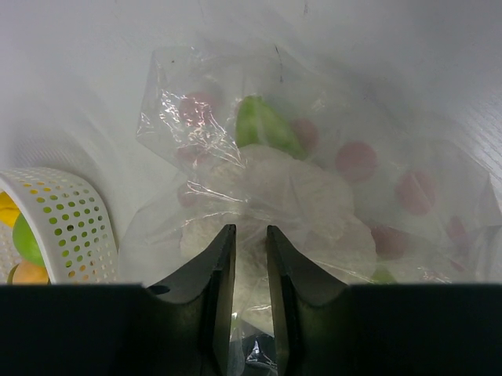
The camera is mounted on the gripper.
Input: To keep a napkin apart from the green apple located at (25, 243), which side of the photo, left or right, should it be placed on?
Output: right
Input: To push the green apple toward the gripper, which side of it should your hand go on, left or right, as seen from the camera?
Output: left
